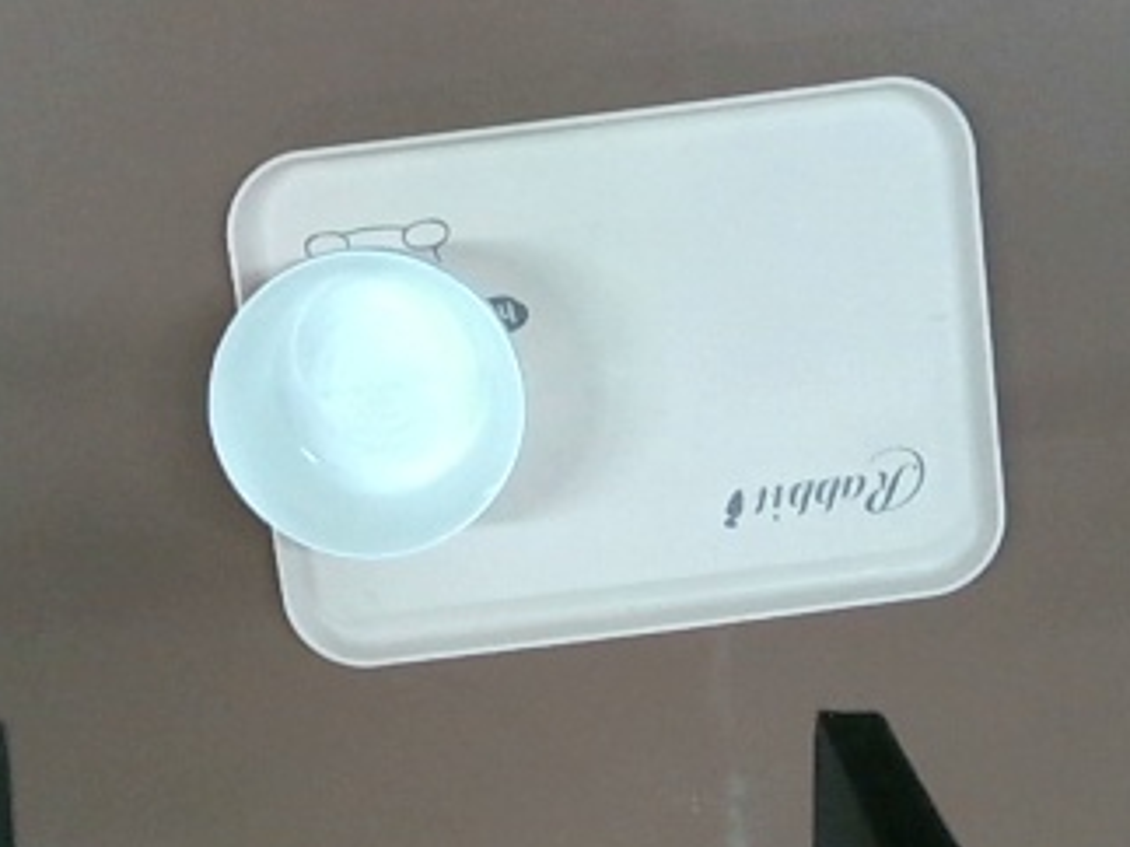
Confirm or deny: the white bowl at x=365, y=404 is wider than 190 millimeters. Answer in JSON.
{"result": false}
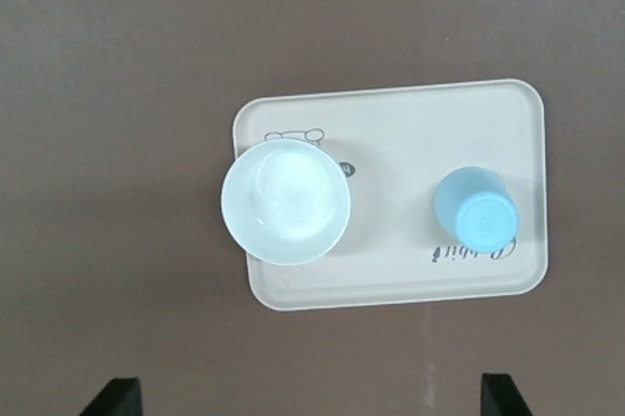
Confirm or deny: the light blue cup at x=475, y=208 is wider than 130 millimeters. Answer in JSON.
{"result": false}
